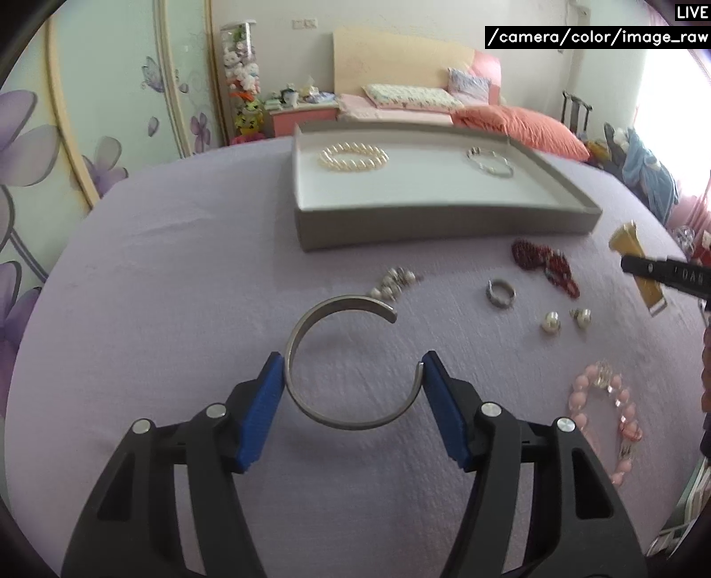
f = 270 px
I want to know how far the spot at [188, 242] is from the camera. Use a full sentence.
Looking through the camera, the spot at [188, 242] is about 197 mm away.
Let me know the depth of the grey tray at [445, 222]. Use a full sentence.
The distance between the lens and the grey tray at [445, 222] is 187 mm.
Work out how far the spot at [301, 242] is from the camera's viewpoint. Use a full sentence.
The spot at [301, 242] has a depth from the camera of 181 mm.
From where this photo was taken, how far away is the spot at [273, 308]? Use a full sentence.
As far as I can tell, the spot at [273, 308] is 158 mm from the camera.
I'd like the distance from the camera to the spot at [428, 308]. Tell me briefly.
The depth at the spot at [428, 308] is 161 mm.
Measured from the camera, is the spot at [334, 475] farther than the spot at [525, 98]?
no
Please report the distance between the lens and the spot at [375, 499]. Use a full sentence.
The estimated depth of the spot at [375, 499] from the camera is 94 mm.
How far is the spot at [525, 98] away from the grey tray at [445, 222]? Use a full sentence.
The direct distance between the spot at [525, 98] and the grey tray at [445, 222] works out to 3056 mm.
